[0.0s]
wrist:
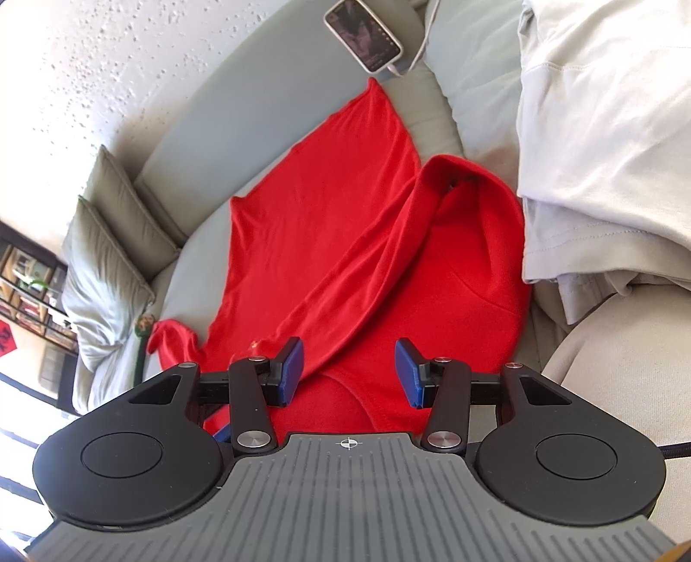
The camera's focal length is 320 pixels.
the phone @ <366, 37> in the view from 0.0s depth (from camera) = 458 millimeters
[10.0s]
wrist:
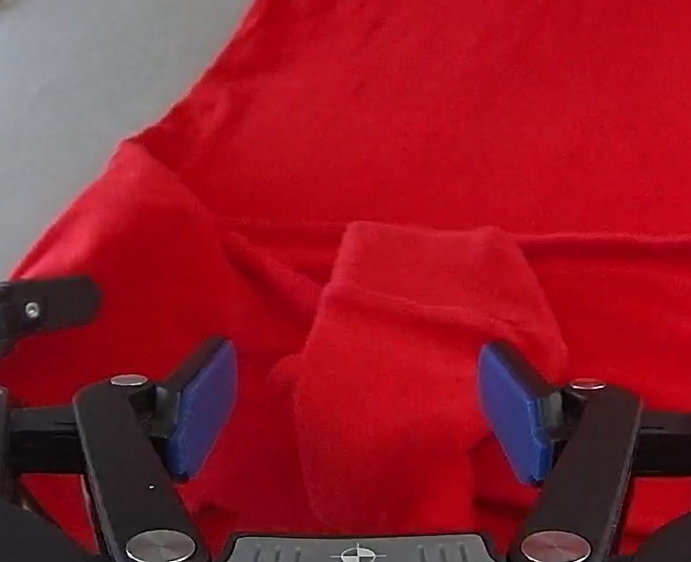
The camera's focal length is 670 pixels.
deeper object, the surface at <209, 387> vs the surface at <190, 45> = the surface at <190, 45>
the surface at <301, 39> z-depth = 429 millimeters
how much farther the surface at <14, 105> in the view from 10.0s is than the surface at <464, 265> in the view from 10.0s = 219 millimeters
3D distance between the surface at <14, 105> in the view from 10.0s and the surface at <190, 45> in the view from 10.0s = 148 millimeters
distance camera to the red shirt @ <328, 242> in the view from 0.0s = 373 millimeters
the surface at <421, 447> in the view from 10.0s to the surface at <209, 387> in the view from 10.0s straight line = 70 millimeters
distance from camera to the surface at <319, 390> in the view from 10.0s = 175 millimeters
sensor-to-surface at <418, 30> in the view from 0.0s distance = 437 millimeters
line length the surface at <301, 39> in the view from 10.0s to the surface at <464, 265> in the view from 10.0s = 256 millimeters
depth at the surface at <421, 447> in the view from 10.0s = 164 millimeters
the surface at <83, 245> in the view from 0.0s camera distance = 790 millimeters
